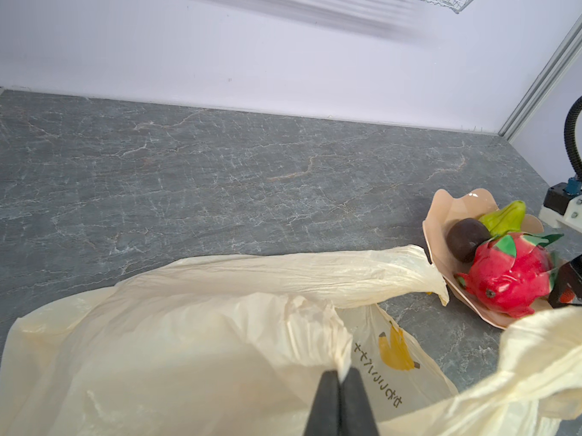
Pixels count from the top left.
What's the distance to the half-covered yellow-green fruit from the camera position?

approximately 410 mm

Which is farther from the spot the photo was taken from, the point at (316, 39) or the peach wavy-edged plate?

the point at (316, 39)

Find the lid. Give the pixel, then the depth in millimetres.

This photo doesn't show any lid.

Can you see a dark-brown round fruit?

yes

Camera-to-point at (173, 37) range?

approximately 551 mm

